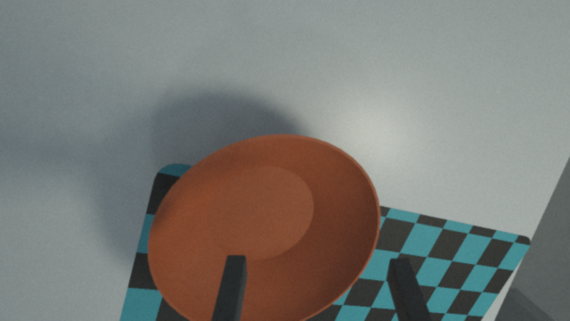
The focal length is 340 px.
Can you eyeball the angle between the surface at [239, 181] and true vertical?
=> 90 deg.
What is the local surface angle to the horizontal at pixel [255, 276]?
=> 41 deg.
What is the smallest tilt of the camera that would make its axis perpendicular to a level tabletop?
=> 28 deg.
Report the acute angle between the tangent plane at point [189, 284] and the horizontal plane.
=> 48 deg.
